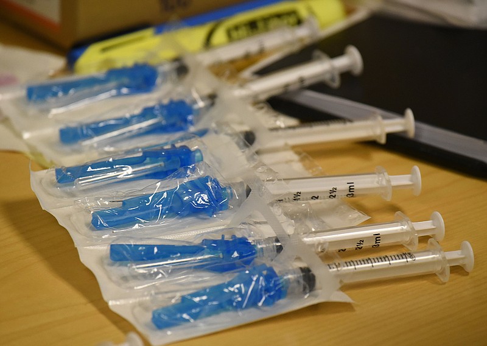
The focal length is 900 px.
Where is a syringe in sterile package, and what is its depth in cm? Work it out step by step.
Pixel: (235, 193)
Edge pixels: (91, 215), (420, 176)
Apparent span = √((420 - 91)² + (215 - 176)²) = 331 px
Physical span ≈ 15.0 cm
Depth = focal length × physical span / apparent span = 900 × 15.0 / 331 = 40.8 cm
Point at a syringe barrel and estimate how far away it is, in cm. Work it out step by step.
Pixel: (333, 186)
Edge pixels: (271, 191), (390, 183)
Apparent span = √((390 - 271)² + (191 - 183)²) = 119 px
Physical span ≈ 5.6 cm
Depth = focal length × physical span / apparent span = 900 × 5.6 / 119 = 42.4 cm
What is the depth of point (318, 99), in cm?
50.6
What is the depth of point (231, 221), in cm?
40.2
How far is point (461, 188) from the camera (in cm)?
45.0
